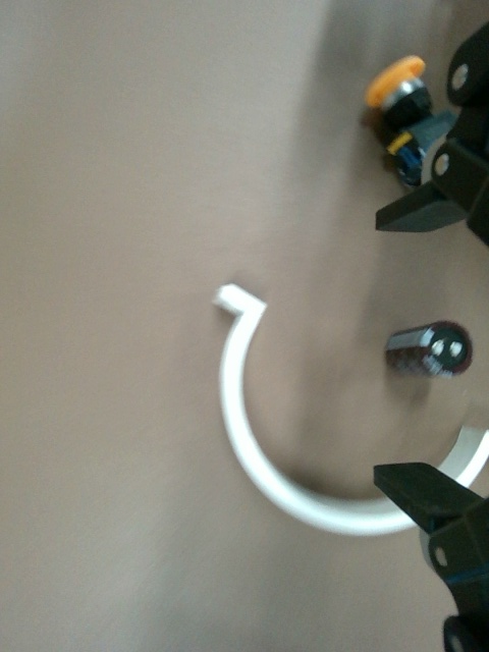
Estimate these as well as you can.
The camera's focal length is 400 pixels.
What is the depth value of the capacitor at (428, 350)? 201 mm
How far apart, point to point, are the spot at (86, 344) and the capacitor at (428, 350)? 190 mm
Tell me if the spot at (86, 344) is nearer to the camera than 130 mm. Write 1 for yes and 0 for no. 0
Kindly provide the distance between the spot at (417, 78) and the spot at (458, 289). 127 mm
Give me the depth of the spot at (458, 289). 253 mm
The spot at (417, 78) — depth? 222 mm
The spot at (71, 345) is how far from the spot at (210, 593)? 162 mm
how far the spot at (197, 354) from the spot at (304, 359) 65 mm
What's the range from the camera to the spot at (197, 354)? 236 mm
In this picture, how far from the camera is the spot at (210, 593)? 221 mm
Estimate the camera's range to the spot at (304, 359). 240 mm
